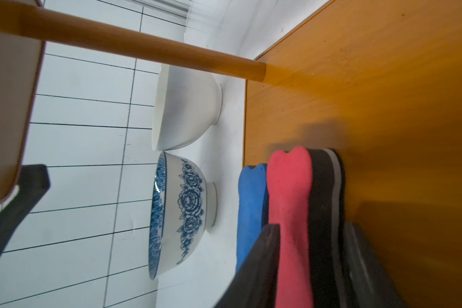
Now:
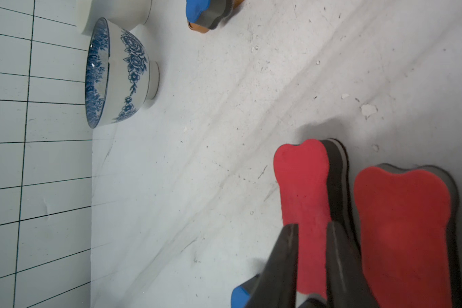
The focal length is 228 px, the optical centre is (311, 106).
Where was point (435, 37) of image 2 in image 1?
out of view
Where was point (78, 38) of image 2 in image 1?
hidden
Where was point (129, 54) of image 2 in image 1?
[184, 217]
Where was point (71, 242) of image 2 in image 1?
[147, 255]
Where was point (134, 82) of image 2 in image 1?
[187, 243]
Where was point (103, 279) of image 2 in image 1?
out of view
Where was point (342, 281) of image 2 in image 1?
on the gripper
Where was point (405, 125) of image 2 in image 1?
out of view
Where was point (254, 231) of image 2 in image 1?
out of view
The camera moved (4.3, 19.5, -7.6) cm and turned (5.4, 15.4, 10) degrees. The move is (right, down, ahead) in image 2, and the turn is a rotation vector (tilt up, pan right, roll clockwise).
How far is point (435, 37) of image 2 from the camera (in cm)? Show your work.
In image 1: out of view, so can't triangulate
Estimated depth ≈ 10.2 cm
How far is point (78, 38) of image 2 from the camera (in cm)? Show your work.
In image 1: hidden, so can't triangulate
Estimated depth ≈ 58.7 cm
